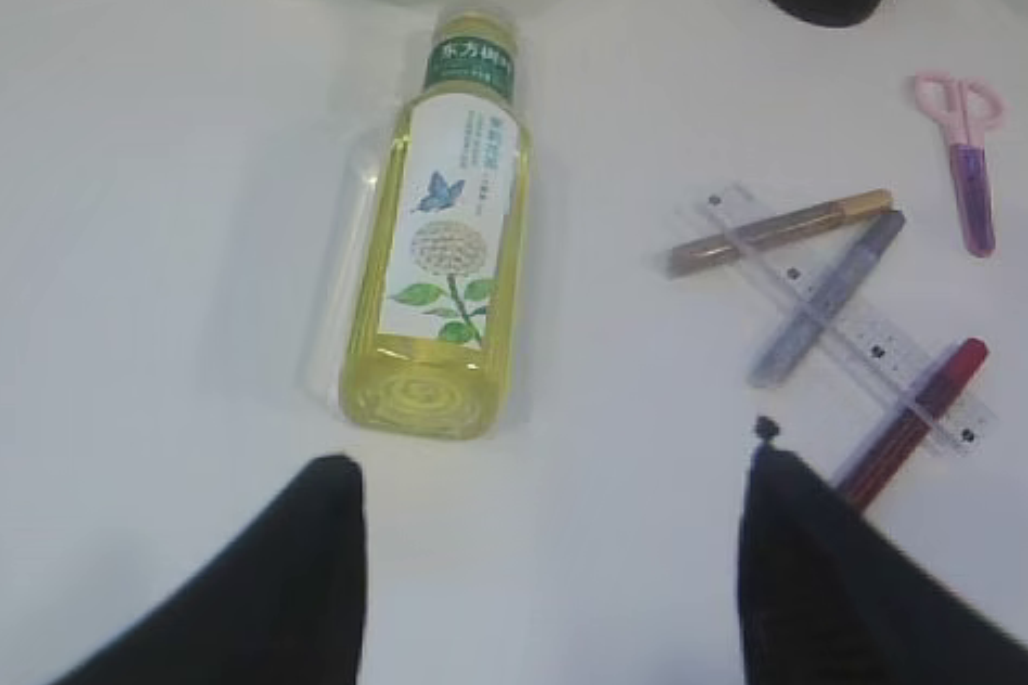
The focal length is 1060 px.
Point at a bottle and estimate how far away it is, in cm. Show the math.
Location: (430, 354)
Opposite edges: (378, 204), (520, 234)
Size in pixels = sqrt((520 - 378)^2 + (234 - 204)^2) = 145 px
Actual size ≈ 5.5 cm
Distance = focal length * actual size / size in pixels = 1060 * 5.5 / 145 = 40.2 cm
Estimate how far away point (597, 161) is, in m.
0.51
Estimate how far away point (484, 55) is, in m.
0.47
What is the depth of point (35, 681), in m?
0.34
